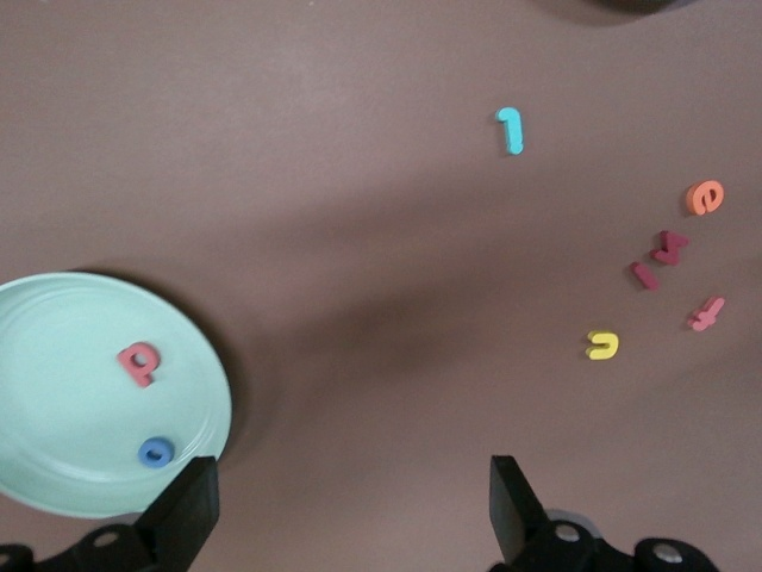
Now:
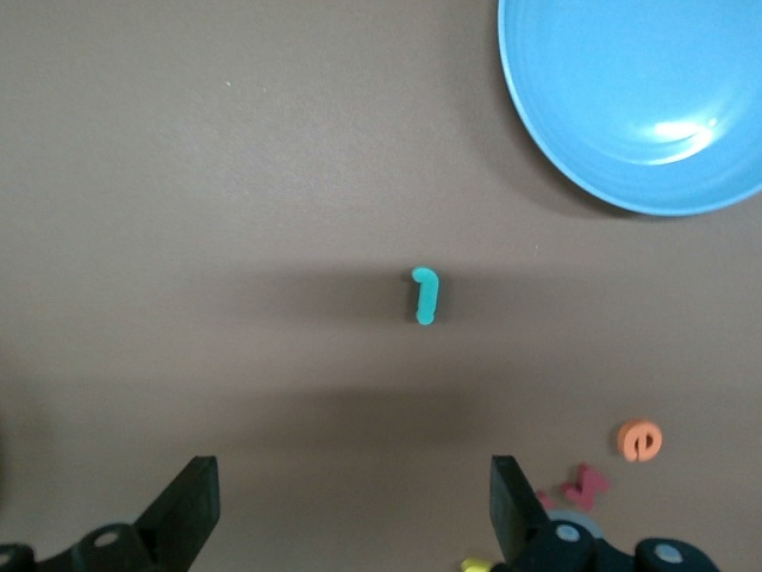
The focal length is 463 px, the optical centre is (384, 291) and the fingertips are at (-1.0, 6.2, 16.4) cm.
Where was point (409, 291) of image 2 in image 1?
[497, 131]
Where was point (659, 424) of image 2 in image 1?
[718, 179]
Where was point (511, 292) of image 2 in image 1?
[577, 107]
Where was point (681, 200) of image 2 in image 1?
out of view
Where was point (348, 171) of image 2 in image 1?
[425, 47]
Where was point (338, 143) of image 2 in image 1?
[411, 25]
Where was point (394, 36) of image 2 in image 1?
out of view
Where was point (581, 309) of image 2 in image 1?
[635, 103]
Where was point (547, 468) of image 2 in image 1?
[636, 244]
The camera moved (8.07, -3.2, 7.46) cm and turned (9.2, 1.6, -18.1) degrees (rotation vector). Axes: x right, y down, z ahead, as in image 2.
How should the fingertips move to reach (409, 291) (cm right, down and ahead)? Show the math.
Same point in image 1: (497, 131)
Lens distortion: small
With the camera's turn undone = (497, 131) rotated by (-9.2, -1.6, 18.1) degrees = (511, 249)
Parallax in x = 511 - 409 = 102 px
Pixels from centre = 511 - 384 = 127 px
Depth = (focal length * move right - pixels from centre * move ahead) / parallax = (463 * 8.07 - 127 * 7.46) / 102 = (3736.41 - 947.42) / 102 = 2788.99 / 102 = 27.3 cm
Right of the camera = (x - centre x) * depth / focal length = (409 - 384) * 27.3 / 463 = 1.5 cm
Down from the camera = (y - centre y) * depth / focal length = (291 - 291) * 27.3 / 463 = 0.0 cm
Offset = (right, down, depth) - fingertips = (1.5, 0.0, 27.3) - (-1.0, 6.2, 16.4) = (2.5, -6.2, 10.9) cm
Between the fingers? no
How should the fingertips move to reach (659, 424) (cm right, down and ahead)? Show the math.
Same point in image 1: (718, 179)
Lens distortion: small
With the camera's turn undone = (718, 179) rotated by (-9.2, -1.6, 18.1) degrees = (703, 359)
Parallax in y = 359 - 424 = -65 px
Pixels from centre = 359 - 291 = 68 px
Depth = (focal length * move down - pixels from centre * move ahead) / parallax = (463 * (-3.2) - 68 * 7.46) / (-65) = (-1481.6 - 507.28) / (-65) = -1988.88 / (-65) = 30.6 cm
Right of the camera ~ 18.3 cm
Down from the camera ~ 8.9 cm
Offset = (right, down, depth) - fingertips = (18.3, 8.9, 30.6) - (-1.0, 6.2, 16.4) = (19.3, 2.7, 14.2) cm
Between the fingers? no
